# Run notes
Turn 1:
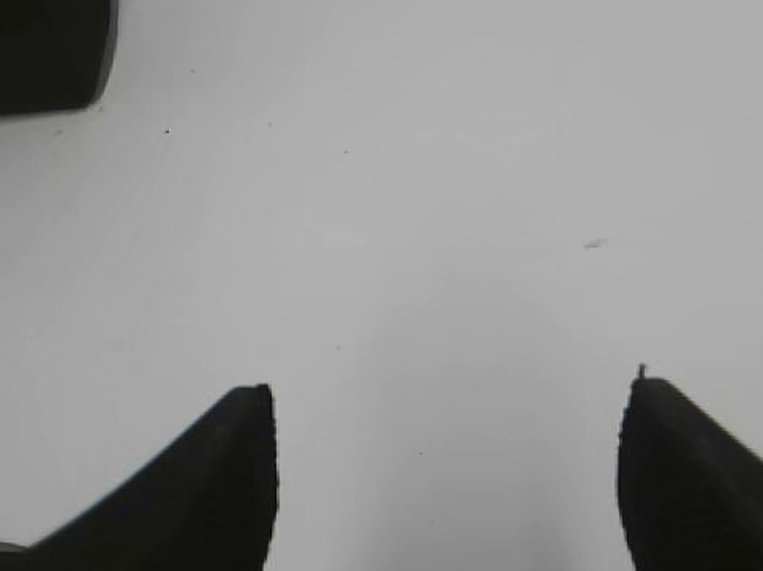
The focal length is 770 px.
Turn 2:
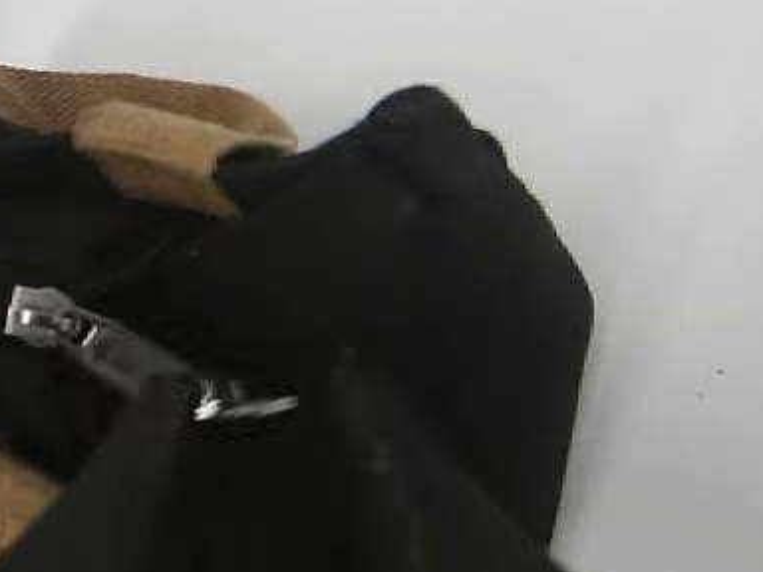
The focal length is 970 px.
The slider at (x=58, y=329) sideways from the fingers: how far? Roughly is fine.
27 millimeters left.

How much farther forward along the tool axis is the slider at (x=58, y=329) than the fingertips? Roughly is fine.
Roughly 18 millimeters.

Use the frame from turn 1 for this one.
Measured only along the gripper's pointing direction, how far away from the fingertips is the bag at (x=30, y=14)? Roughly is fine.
Roughly 294 millimeters.

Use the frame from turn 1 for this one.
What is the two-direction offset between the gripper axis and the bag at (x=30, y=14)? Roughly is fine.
193 millimeters left, 37 millimeters up.

